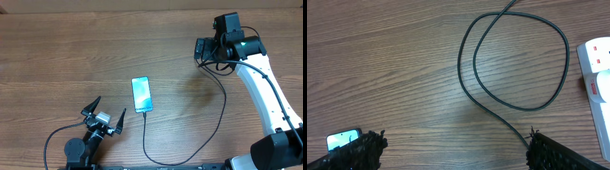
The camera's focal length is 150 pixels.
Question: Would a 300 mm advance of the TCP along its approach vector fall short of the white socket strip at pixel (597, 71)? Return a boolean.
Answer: False

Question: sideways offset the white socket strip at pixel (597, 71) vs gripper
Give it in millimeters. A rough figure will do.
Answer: 226 mm right.

